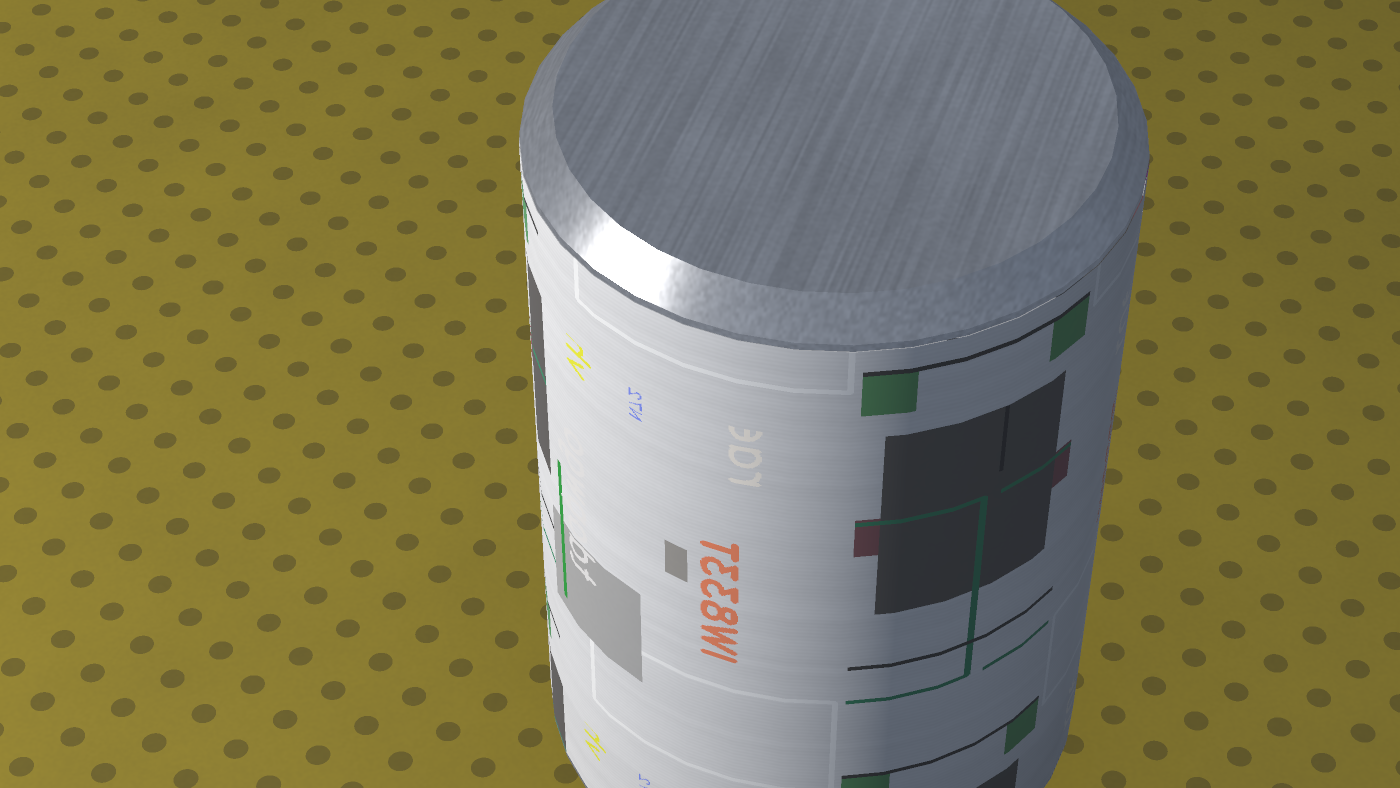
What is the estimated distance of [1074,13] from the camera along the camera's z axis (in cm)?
53.1

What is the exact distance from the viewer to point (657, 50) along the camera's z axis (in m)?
0.347

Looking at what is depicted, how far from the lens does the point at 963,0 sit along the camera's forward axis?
0.354 meters

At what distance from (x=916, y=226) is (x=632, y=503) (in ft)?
0.166

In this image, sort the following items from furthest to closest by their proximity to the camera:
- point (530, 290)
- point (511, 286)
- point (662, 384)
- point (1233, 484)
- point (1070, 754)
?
point (511, 286)
point (1233, 484)
point (1070, 754)
point (530, 290)
point (662, 384)

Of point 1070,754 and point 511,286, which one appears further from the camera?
point 511,286

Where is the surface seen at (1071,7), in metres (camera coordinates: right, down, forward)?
(0.068, -0.071, 0.532)

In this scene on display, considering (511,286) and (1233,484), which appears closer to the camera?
(1233,484)

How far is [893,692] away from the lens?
0.360 meters

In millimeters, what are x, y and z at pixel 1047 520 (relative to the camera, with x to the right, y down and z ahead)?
(42, 15, 353)

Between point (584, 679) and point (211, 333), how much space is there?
11.9 cm

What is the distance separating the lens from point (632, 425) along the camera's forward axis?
33.8 centimetres

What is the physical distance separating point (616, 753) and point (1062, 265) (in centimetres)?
10.2

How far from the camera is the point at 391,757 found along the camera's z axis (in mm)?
410

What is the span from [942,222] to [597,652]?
0.273 ft

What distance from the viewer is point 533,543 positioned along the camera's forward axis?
1.441ft

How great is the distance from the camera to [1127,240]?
13.14 inches

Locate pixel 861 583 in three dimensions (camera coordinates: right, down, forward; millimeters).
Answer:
(19, 22, 345)

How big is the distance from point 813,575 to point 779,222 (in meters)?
0.045

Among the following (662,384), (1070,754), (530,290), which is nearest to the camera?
(662,384)

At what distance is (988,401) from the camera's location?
0.329 metres

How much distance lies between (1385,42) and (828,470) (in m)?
0.234
